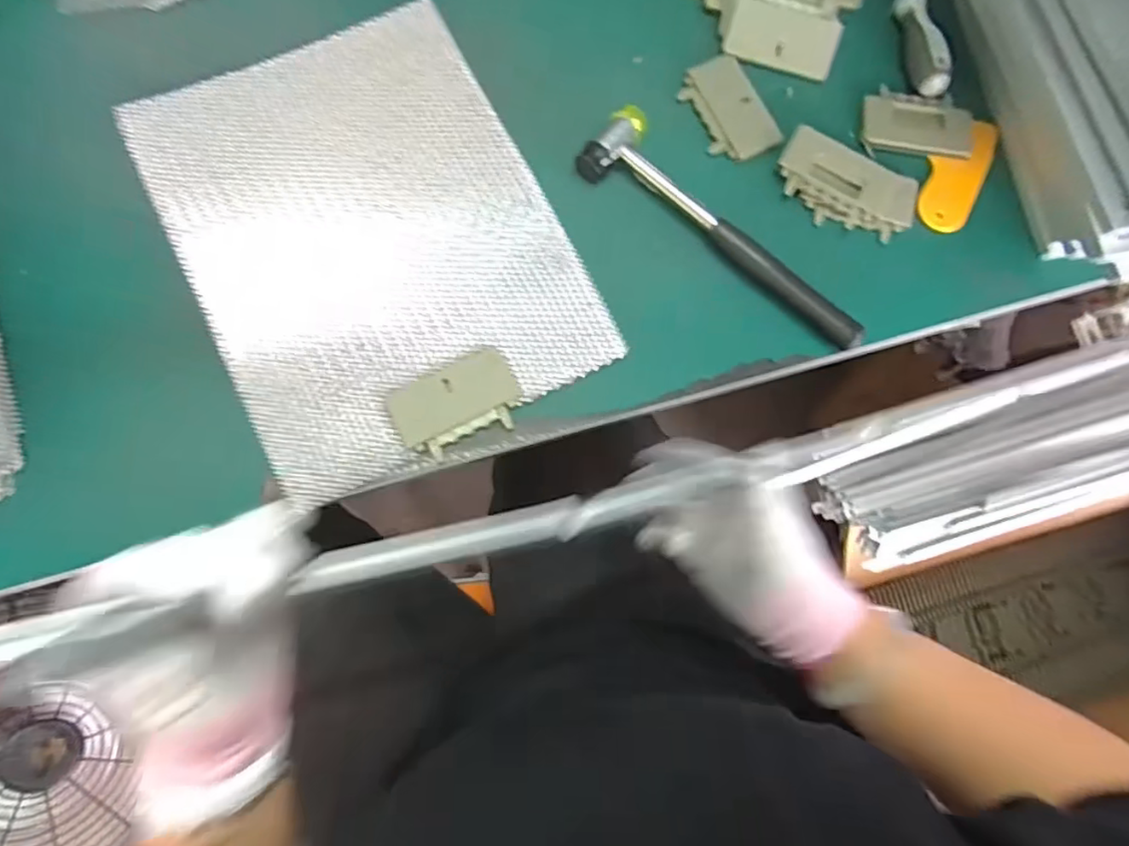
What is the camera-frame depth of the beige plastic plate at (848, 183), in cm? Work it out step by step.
Edge pixels: (779, 157), (913, 224)
Real size across the view ≈ 11.4 cm
Size in pixels = √((913 - 779)² + (224 - 157)²) = 150 px
Focal length ≈ 610 px
Distance from the camera = focal length · real size / size in pixels = 610 · 11.4 / 150 = 46.4 cm
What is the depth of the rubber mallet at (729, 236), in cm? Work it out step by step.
Edge pixels: (609, 121), (844, 349)
Real size across the view ≈ 24.3 cm
Size in pixels = √((844 - 609)² + (349 - 121)²) = 327 px
Distance from the camera = focal length · real size / size in pixels = 610 · 24.3 / 327 = 45.3 cm
